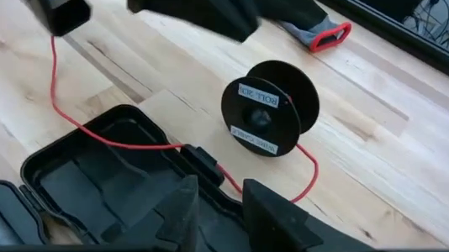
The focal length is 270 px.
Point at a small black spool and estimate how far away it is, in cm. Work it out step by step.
Pixel: (271, 103)
Endpoints: (237, 140), (303, 73)
Size in the image = sqrt((303 - 237)^2 + (140 - 73)^2) = 94 px
Actual size ≈ 7.2 cm
Distance from the camera = focal length * actual size / size in the image = 270 * 7.2 / 94 = 20.7 cm
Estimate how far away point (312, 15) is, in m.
0.353
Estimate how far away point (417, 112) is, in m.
0.306
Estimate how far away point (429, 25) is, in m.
2.108
